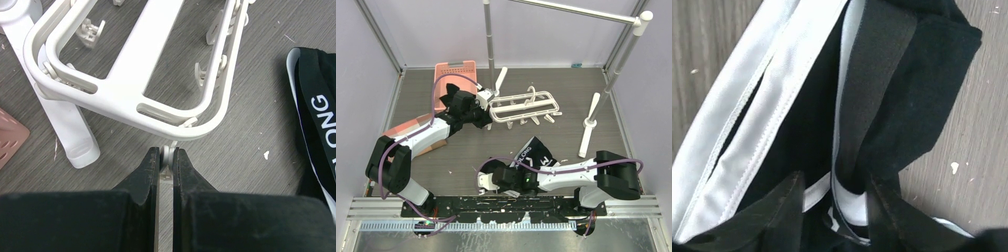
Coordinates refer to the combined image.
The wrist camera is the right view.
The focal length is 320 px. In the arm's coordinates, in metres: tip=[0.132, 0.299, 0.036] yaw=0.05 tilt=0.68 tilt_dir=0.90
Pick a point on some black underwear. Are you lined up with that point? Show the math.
Black underwear: at (904, 59)
Where the gripper would land if it went straight down: (833, 180)
Gap right in the picture ≈ 0.030 m
Gap up in the picture ≈ 0.055 m
Picture right, in the arm's axes = (cos(yaw), sin(yaw)) = (cos(0.05), sin(0.05)) = (0.999, 0.050)
Picture up, in the arm's axes = (-sin(yaw), cos(yaw)) = (-0.050, 0.999)
Move = gap right × picture right + gap up × picture up = 0.030 × (0.999, 0.050) + 0.055 × (-0.050, 0.999) = (0.027, 0.056) m
Target = tip + move = (0.132, 0.299) + (0.027, 0.056) = (0.159, 0.355) m
Length of the move = √(0.027² + 0.056²) = 0.062 m
Lined up (within 0.02 m)? 0.062 ≥ 0.02, so no
